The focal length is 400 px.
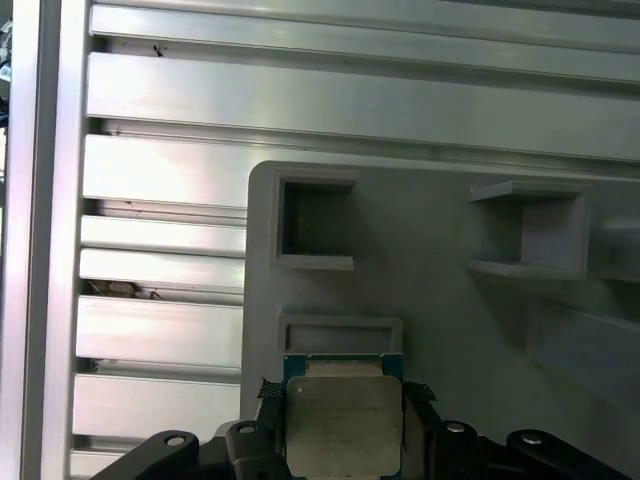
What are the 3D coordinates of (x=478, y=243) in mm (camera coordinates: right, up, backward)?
(78, 1, -193)

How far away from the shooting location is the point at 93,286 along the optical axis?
200mm

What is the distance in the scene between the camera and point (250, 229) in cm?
19.2

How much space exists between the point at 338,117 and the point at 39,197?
153 millimetres

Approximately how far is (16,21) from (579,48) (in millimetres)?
278

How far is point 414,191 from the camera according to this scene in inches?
7.55

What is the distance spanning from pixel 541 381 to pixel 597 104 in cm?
14.4

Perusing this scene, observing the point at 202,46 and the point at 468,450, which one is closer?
the point at 468,450

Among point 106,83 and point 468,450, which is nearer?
point 468,450

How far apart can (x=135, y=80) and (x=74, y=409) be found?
0.550 ft

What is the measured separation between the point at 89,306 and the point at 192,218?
0.07 metres

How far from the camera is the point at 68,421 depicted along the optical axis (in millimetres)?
199

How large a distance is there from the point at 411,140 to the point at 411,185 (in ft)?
0.08

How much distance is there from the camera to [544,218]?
176 mm

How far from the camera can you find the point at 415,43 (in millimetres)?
196

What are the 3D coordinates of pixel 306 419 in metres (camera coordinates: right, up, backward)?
(-0.004, -0.064, -0.145)

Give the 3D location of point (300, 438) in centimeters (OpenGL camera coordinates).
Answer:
(-0.7, -7.1, -14.5)

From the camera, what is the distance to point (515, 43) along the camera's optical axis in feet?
0.65

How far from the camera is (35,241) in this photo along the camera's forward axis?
19.4cm

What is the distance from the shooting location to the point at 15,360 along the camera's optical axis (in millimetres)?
195

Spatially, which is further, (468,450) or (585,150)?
(585,150)
